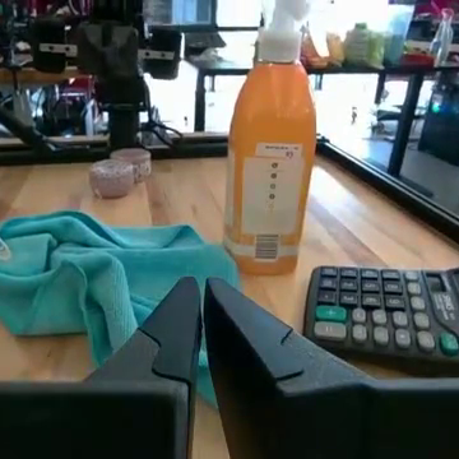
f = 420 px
[INFO] finger-to-black calculator located at column 426, row 323 gap: 26.0 centimeters
[INFO] finger-to-cloth located at column 69, row 274 gap: 24.5 centimeters
